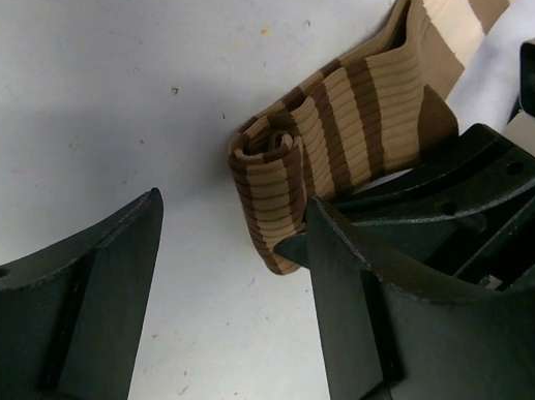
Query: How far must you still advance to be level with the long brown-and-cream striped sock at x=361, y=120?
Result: Still 6.2 cm.
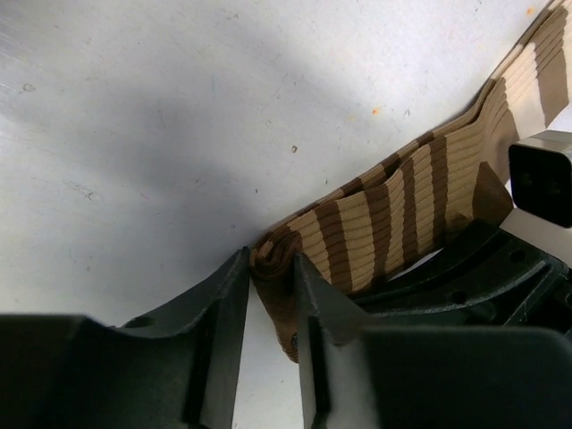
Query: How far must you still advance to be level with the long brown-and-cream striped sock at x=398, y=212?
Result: Still 3.7 cm.
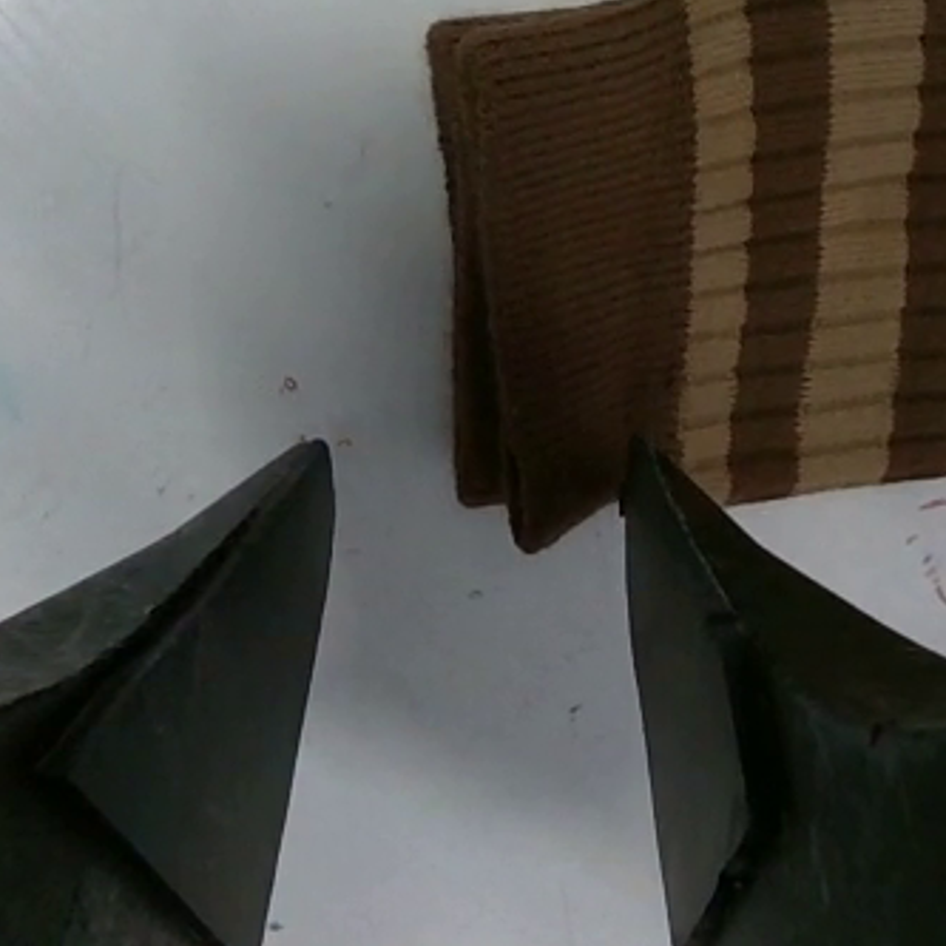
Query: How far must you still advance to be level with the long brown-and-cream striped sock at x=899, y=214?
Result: Still 3.2 cm.
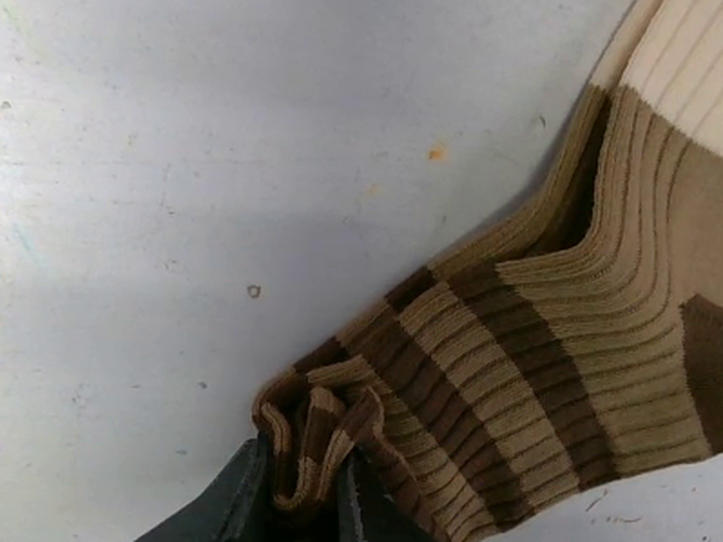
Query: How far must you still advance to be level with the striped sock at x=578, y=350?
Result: Still 2.3 cm.
